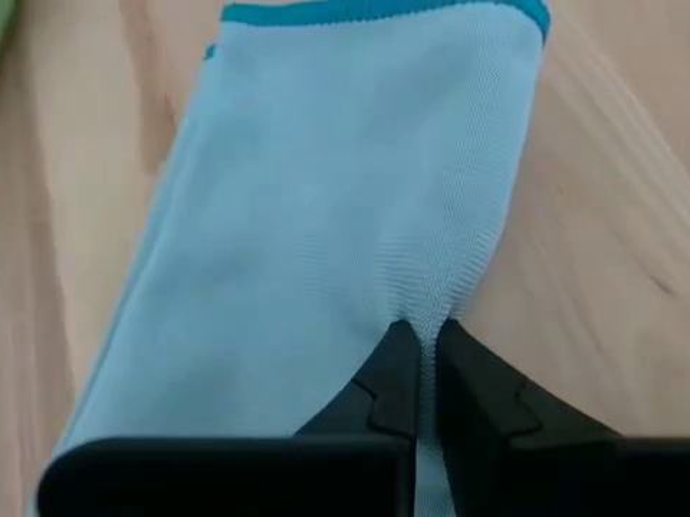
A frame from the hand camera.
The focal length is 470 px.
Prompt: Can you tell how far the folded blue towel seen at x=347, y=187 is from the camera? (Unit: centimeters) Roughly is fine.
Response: 12 cm

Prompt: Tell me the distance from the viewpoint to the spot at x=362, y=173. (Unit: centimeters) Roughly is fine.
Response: 12 cm

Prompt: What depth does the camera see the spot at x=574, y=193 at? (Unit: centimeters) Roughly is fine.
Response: 13 cm

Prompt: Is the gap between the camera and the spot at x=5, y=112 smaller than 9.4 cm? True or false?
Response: False

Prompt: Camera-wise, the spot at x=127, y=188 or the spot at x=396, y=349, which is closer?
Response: The spot at x=396, y=349

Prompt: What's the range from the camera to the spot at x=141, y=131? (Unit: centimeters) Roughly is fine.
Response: 17 cm

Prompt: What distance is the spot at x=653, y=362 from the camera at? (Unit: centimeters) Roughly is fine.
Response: 12 cm

